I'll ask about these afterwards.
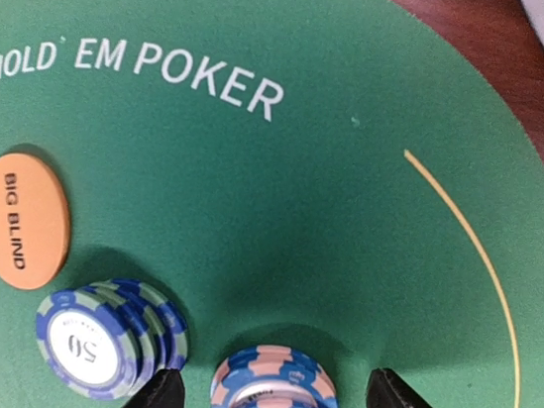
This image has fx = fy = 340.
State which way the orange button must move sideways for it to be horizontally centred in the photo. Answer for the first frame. Right.
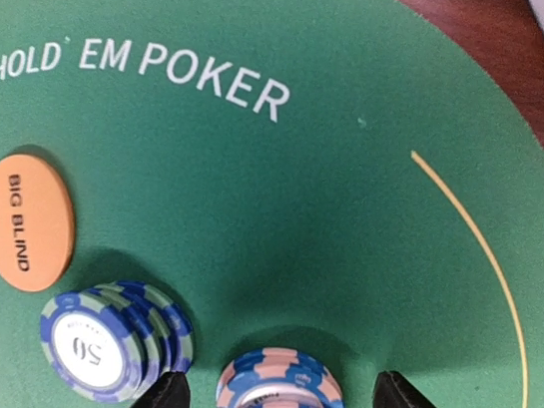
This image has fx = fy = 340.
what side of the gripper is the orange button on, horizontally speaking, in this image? Left.
